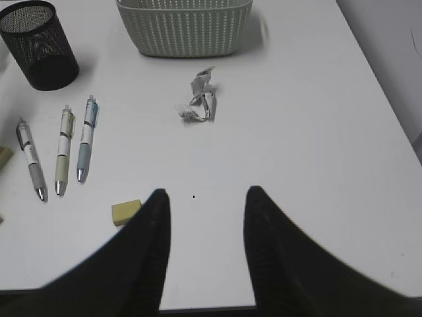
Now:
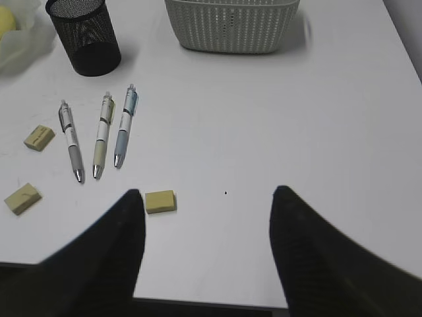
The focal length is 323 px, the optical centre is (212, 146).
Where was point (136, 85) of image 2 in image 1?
[96, 96]
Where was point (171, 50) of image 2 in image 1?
[131, 58]
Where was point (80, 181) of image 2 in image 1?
[42, 199]
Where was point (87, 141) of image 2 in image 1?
[47, 158]
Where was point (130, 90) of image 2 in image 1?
[89, 101]
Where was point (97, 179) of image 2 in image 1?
[61, 195]
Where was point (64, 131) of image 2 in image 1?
[23, 149]
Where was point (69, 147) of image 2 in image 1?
[29, 165]
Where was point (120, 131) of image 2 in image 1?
[81, 144]
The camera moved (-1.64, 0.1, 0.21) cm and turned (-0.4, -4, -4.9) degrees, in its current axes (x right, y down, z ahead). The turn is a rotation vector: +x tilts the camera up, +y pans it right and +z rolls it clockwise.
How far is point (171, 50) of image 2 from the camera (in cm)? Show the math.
In image 1: (131, 58)
Lens distortion: small
Without the rotation = (131, 58) rotated by (0.4, 4, 4.9) degrees = (162, 51)
Parallax in x = 162 − 171 = -9 px, too small to triangulate
Depth ≈ 53.9 cm
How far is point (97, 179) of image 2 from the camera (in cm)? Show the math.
In image 1: (61, 195)
Lens distortion: small
Without the rotation = (61, 195) rotated by (0.4, 4, 4.9) degrees = (84, 180)
Parallax in x = 84 − 97 = -13 px
Pixels from centre = 84 − 212 = -128 px
Depth = (focal length × move right − pixels from centre × move ahead) ÷ parallax = (323 × (-1.64) − (-128) × 0.21) ÷ (-13) = (-529.72 − (-26.88)) ÷ (-13) = -502.84 ÷ (-13) = 38.7 cm
